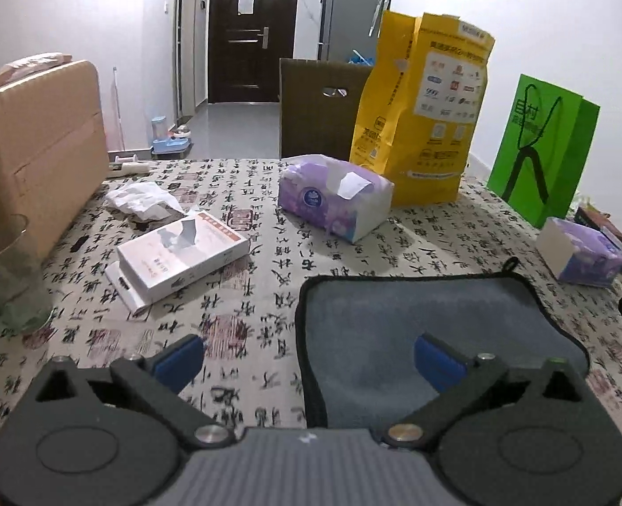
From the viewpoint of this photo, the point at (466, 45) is 34.8 cm away.
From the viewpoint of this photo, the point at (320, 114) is 110.7 cm away.
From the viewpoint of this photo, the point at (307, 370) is 24.6 cm away.
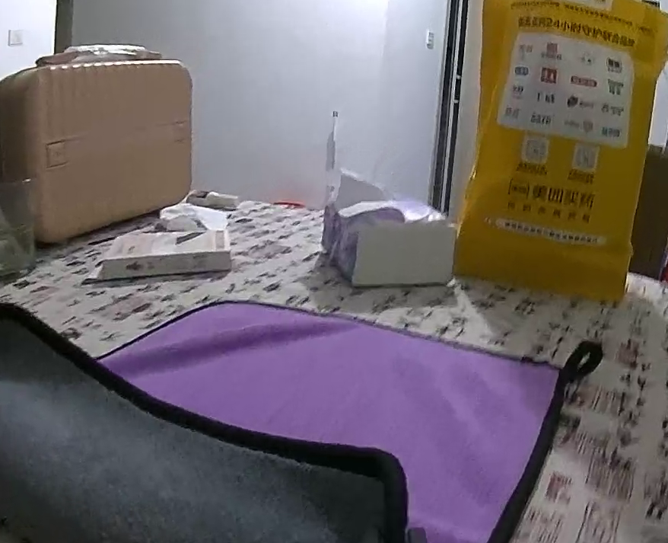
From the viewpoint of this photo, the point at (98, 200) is 71.9 cm away.
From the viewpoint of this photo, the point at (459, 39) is 379.1 cm away.
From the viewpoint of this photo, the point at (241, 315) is 43.8 cm away.
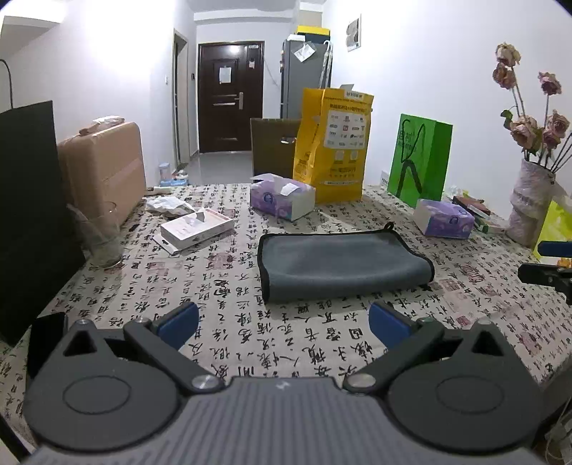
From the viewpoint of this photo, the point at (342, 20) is 208.9 cm away.
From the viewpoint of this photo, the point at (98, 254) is 41.5 cm away.
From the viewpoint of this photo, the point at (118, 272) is 41.4 cm away.
